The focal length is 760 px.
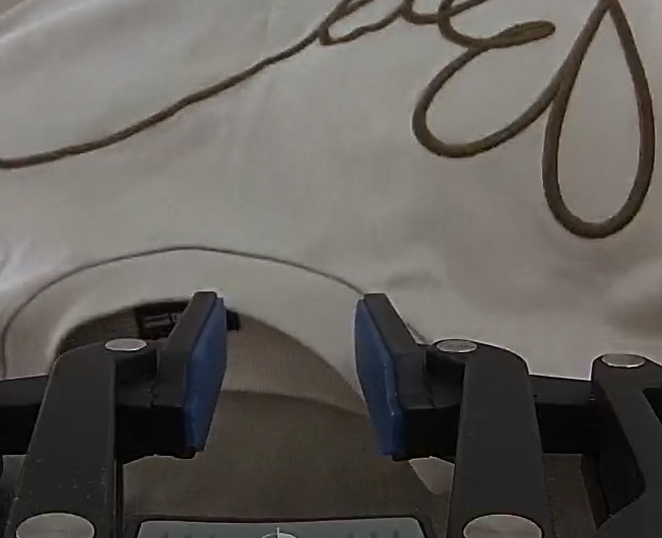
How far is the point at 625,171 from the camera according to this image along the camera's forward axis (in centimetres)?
17.8

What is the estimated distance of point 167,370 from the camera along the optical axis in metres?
0.10

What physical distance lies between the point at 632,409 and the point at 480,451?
21 millimetres

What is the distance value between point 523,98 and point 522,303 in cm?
6.2

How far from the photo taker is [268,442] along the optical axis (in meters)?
0.19

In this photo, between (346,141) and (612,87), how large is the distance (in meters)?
0.08

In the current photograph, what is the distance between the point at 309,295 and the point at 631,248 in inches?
3.24

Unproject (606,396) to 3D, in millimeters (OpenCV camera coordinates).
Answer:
(33, 16, 87)

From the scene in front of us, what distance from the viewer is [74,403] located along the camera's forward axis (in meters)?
0.08

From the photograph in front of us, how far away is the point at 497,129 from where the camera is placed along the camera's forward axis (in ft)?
0.66

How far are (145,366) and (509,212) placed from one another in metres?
0.12

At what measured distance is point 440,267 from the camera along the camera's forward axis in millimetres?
188

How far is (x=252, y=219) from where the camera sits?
0.719ft

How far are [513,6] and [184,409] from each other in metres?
0.18

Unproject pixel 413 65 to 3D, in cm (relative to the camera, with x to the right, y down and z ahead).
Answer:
(2.6, -6.2, 22.6)

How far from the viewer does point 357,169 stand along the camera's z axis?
214 mm

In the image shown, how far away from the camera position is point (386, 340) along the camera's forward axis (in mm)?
110

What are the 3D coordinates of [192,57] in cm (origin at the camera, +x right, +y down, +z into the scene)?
(-5.3, -8.0, 27.5)
